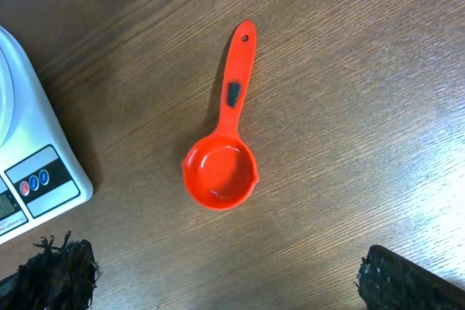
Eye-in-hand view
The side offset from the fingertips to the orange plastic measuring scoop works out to 11 millimeters left.
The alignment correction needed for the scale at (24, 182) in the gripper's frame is 208 millimeters left and 68 millimeters down.
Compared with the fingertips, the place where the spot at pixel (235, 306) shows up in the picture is lower.
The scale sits 276 millimeters from the camera.
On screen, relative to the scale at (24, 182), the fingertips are lower.
